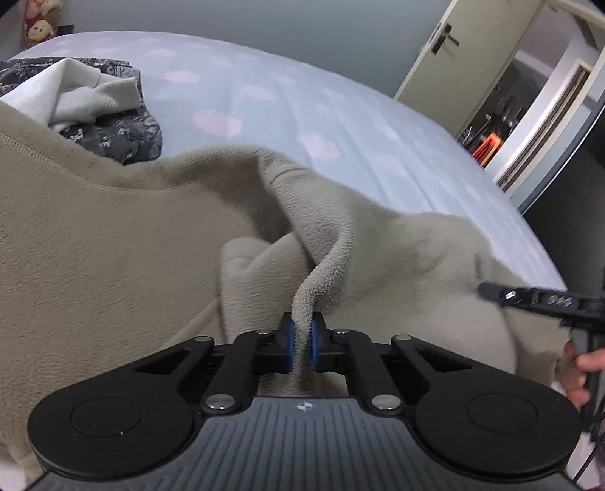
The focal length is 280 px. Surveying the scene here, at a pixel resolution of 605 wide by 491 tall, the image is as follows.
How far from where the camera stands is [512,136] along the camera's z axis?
2176mm

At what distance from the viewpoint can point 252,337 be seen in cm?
10.0

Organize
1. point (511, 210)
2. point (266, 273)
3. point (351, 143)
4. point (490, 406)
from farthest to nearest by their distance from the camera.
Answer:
point (511, 210), point (351, 143), point (266, 273), point (490, 406)

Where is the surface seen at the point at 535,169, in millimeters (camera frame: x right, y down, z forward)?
(1428, -532, 1272)

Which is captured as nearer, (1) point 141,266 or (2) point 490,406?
(2) point 490,406

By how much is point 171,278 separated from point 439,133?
106.7 centimetres

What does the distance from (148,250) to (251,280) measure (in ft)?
0.239

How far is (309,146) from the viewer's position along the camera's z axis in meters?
0.376

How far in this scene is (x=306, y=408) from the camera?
0.059m

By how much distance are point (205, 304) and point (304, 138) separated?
12.29 inches

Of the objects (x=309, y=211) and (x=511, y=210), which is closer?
(x=309, y=211)

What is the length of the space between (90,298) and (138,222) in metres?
0.063

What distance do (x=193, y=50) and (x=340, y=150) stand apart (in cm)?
51.1

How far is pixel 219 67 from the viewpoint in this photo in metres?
0.487

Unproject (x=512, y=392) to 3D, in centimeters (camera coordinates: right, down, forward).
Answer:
(5.5, 3.7, 5.3)

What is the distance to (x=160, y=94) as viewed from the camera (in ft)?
1.070

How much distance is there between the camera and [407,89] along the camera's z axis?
4.962 feet

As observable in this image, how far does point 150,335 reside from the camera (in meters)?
0.131

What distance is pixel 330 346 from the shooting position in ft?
0.334

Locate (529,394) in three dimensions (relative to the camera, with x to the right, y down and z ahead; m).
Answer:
(0.059, 0.037, 0.050)

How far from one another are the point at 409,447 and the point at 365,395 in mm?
20

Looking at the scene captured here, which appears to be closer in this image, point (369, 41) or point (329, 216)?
point (329, 216)

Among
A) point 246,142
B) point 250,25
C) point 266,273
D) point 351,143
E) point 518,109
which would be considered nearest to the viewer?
point 266,273
